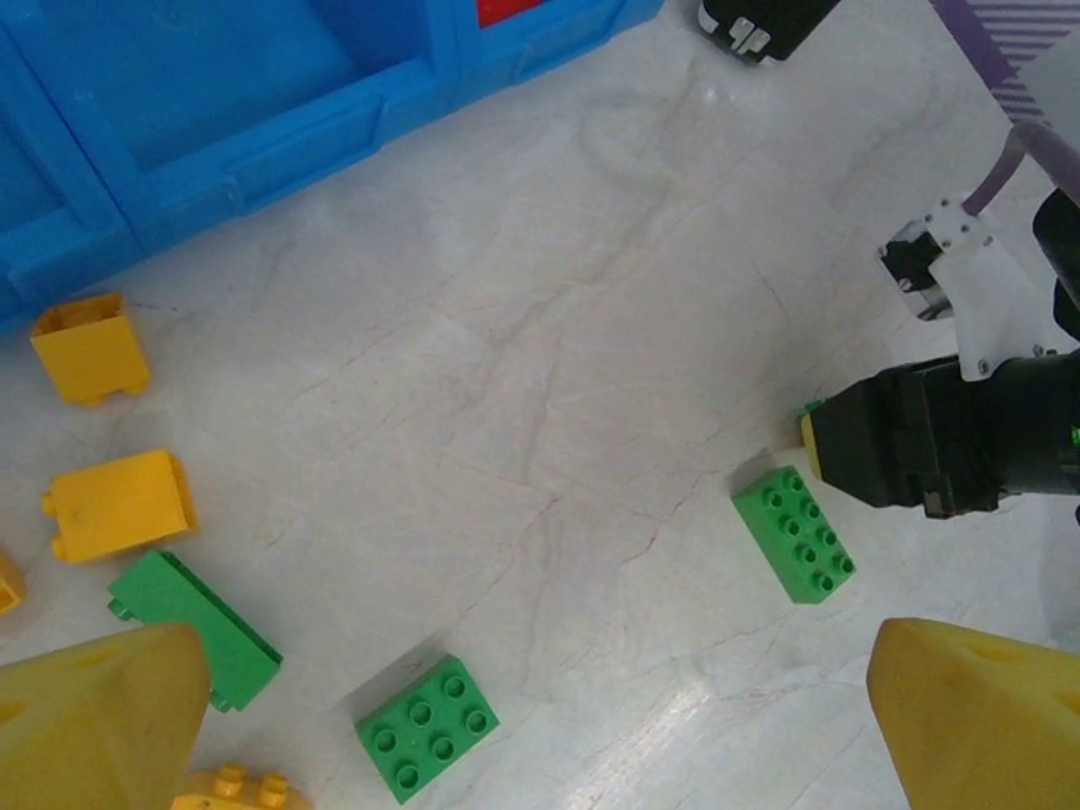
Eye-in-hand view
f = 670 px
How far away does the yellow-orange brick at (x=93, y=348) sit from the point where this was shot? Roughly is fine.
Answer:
25 cm.
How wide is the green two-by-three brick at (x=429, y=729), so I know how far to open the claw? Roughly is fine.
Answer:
5 cm.
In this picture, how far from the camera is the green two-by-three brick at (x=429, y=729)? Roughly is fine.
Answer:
26 cm.
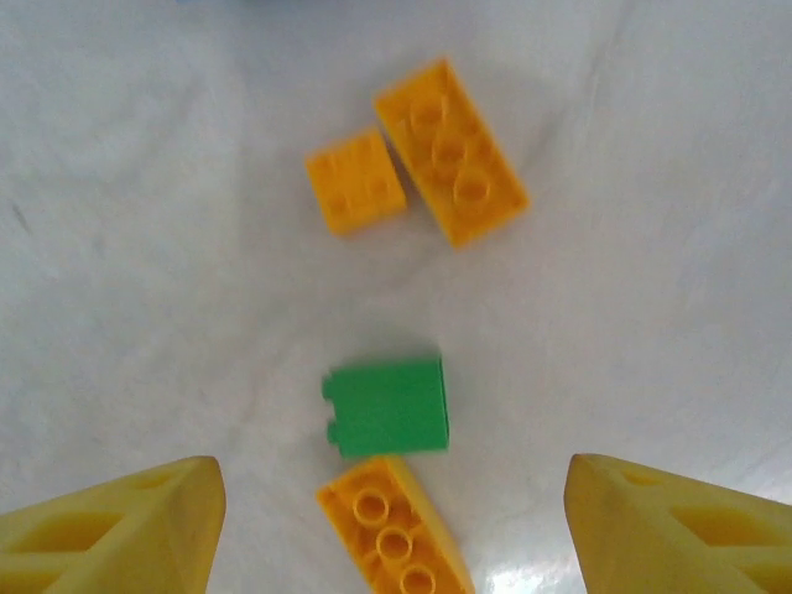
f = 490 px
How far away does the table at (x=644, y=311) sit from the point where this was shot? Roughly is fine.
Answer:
19 cm.
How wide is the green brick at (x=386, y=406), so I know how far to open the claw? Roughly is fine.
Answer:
4 cm.
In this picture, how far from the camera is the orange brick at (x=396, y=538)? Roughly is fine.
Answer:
18 cm.
